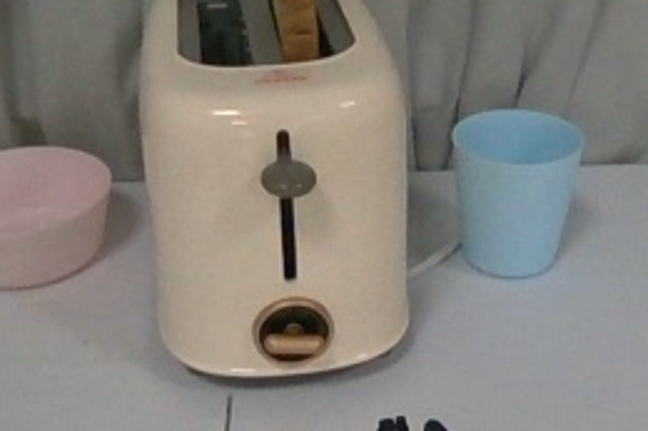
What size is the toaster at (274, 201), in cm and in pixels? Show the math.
Real size ≈ 18.2 cm
Endpoints: (274, 26), (274, 374)
Size in the image = 374 - 26 = 348 px
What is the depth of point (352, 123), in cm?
45.5
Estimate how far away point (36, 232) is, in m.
0.583
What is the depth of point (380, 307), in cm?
50.1
